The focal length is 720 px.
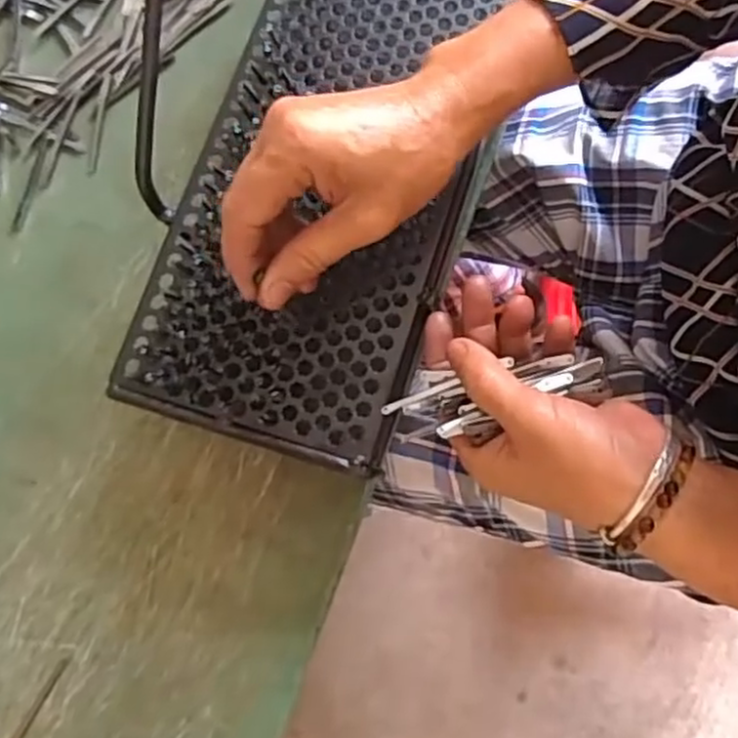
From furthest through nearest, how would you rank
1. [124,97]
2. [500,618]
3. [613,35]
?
[500,618]
[124,97]
[613,35]

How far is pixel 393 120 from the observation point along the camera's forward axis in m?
0.293

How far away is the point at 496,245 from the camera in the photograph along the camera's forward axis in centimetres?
54.7

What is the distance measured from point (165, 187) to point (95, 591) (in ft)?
0.797

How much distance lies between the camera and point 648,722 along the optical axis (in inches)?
38.41

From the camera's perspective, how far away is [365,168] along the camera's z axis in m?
0.290

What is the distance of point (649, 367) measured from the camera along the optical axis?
44.4 centimetres

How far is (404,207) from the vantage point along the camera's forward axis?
0.306 meters

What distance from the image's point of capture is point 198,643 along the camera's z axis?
440 mm

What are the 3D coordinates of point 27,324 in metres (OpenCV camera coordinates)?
(-0.206, -0.034, 0.483)

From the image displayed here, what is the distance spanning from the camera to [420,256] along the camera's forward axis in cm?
37.6

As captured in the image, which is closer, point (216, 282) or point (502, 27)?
point (502, 27)

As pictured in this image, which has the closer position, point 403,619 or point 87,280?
point 87,280

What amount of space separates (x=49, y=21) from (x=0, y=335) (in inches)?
8.54

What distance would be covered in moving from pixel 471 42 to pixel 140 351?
0.228 metres

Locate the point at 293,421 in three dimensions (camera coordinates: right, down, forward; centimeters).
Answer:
(-3.4, 2.2, 37.7)

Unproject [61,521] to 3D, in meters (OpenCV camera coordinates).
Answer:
(-0.172, 0.082, 0.466)

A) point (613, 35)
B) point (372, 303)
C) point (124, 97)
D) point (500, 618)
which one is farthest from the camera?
point (500, 618)

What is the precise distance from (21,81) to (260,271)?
0.296 meters

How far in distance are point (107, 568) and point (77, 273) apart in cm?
17.8

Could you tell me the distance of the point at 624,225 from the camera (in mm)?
477

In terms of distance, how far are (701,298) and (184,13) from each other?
39.3 cm

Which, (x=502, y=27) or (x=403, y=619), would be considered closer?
(x=502, y=27)
